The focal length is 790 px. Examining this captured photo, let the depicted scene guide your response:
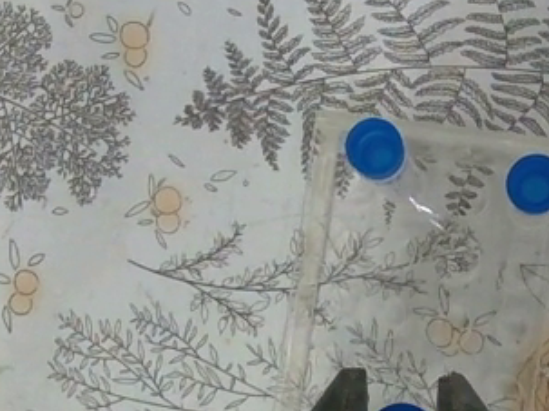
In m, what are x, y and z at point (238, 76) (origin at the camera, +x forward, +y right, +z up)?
(0.281, -0.011, 0.043)

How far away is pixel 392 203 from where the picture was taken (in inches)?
10.18

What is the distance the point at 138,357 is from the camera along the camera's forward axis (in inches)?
11.05

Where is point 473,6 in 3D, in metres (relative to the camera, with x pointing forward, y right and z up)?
(0.259, 0.066, 0.065)

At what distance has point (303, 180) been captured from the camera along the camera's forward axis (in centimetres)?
27.0

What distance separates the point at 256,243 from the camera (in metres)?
0.272

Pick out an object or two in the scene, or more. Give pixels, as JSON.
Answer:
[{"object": "clear rack", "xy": [432, 288]}]

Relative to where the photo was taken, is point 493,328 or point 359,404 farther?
point 493,328

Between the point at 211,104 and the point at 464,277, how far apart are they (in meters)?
0.106

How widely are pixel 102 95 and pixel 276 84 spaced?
0.064 metres

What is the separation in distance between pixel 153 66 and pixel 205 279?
77 mm

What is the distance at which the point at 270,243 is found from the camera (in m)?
0.271

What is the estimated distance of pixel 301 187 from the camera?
269 millimetres

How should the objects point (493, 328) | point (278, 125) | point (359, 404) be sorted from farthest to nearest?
1. point (278, 125)
2. point (493, 328)
3. point (359, 404)

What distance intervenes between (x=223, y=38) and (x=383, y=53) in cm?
5.6

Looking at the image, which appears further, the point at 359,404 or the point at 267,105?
the point at 267,105

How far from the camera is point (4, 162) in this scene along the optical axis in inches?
12.04

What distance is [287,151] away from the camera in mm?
273
